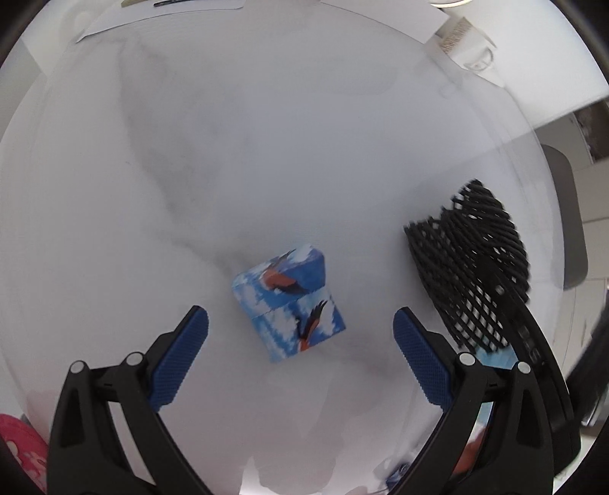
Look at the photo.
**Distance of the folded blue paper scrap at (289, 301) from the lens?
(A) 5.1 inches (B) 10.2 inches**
A

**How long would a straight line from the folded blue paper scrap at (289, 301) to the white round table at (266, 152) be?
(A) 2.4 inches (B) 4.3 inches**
B

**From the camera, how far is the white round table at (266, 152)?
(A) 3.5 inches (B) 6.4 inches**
B

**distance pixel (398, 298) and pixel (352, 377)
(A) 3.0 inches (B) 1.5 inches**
A

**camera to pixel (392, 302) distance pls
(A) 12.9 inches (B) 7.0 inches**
B

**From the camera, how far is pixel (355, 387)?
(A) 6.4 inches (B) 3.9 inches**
A

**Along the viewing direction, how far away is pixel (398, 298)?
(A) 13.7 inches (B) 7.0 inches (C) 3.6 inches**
B

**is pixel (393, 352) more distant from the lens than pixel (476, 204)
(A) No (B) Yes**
B

